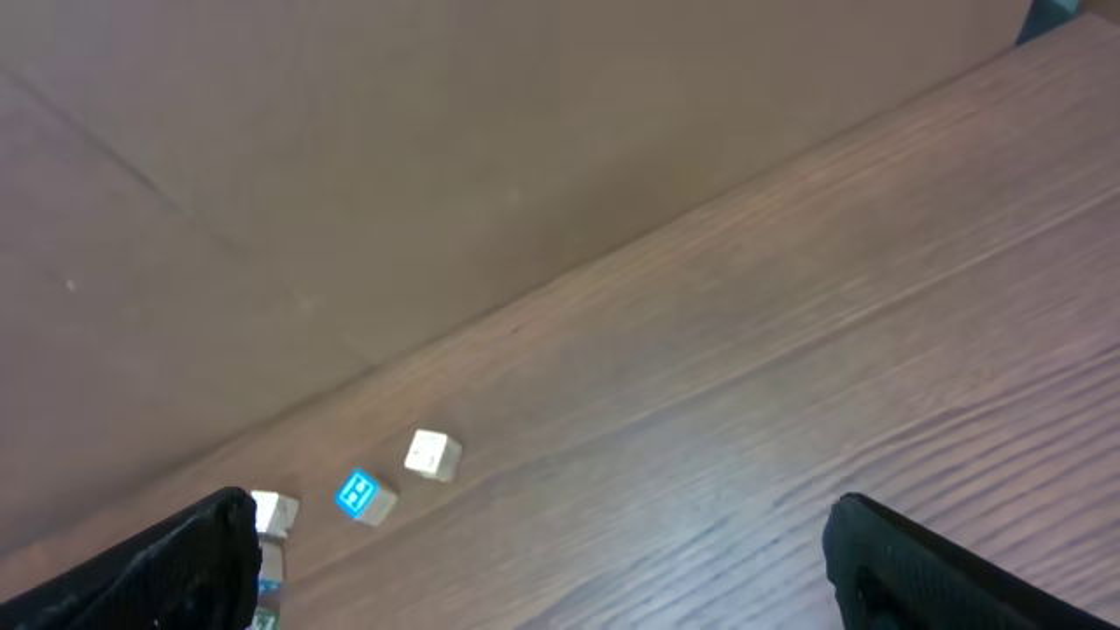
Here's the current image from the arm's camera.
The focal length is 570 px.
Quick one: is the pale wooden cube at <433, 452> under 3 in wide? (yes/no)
yes
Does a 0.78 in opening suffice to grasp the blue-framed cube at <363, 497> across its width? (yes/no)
no
